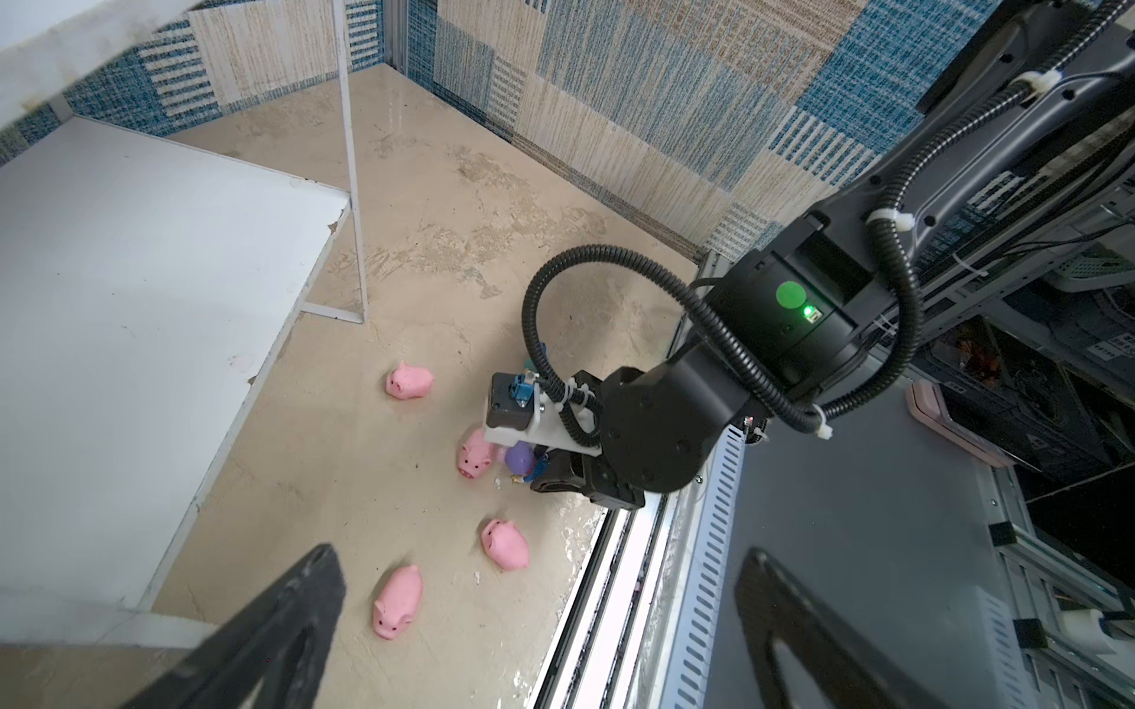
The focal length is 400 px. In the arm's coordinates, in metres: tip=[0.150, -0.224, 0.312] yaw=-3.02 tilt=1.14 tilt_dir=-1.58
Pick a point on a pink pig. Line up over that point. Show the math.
Pink pig: at (396, 607)
Spot straight below the gripper: (446, 642)
Gap right in the image ≈ -0.043 m
Gap up in the image ≈ 0.019 m
Image right, in the arm's axes = (cos(yaw), sin(yaw)) = (cos(-3.02), sin(-3.02)) = (-0.993, -0.121)
Image up, in the arm's axes = (-sin(yaw), cos(yaw)) = (0.121, -0.993)
Move = gap right × image right + gap up × image up = -0.043 × (-0.993, -0.121) + 0.019 × (0.121, -0.993) = (0.045, -0.014) m
Target = tip + move = (0.150, -0.224) + (0.045, -0.014) = (0.195, -0.238) m
Length of the move = √(0.045² + (-0.014)²) = 0.047 m
Lined up to begin with (within 0.02 m)? 0.047 ≥ 0.02, so no
